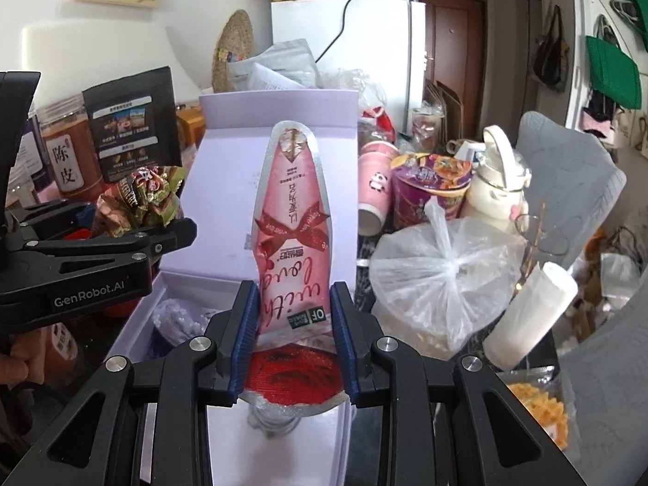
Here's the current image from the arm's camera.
The width of the pink pouch at <290, 232> is 0.04 meters.
Seen from the camera, the knotted plastic bag at <443, 278> lies at a depth of 0.23 meters.
The distance from the camera to the pink pouch at <290, 232> comes out to 0.13 meters.
